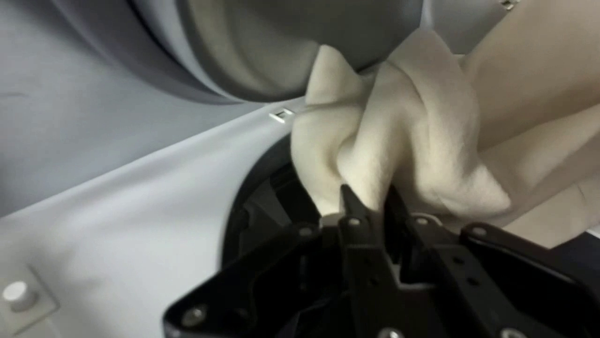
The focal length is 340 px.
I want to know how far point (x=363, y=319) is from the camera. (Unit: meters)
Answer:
0.07 m.
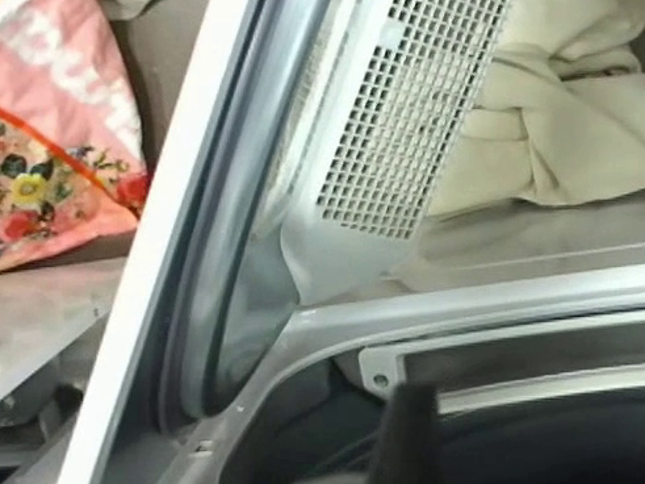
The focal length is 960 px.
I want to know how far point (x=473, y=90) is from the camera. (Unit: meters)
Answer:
0.79 m.
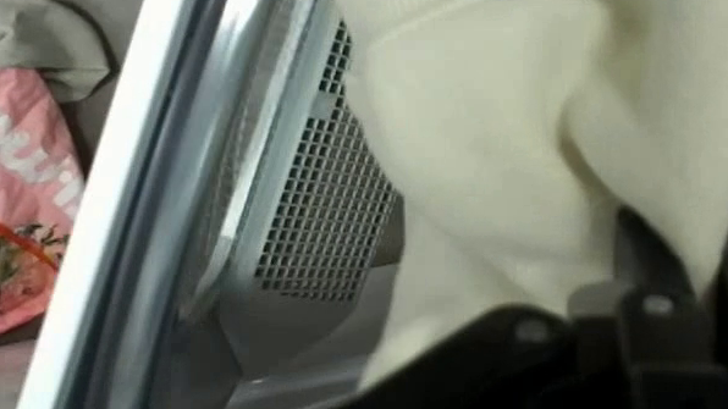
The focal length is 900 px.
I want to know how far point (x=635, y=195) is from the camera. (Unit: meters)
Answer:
0.15 m.
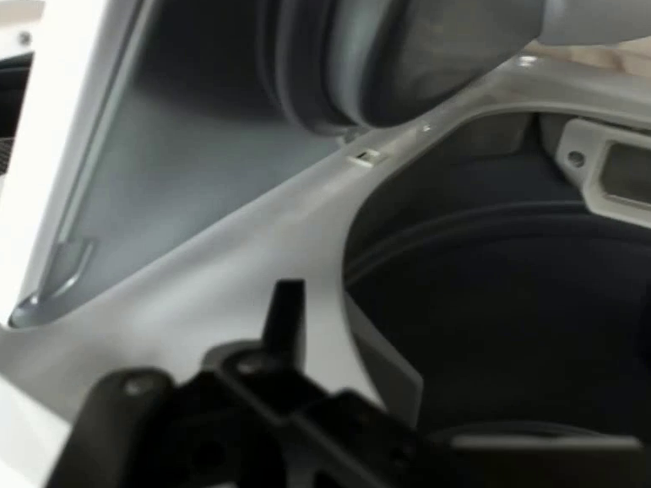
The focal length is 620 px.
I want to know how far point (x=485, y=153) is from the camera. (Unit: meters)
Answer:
0.50 m.
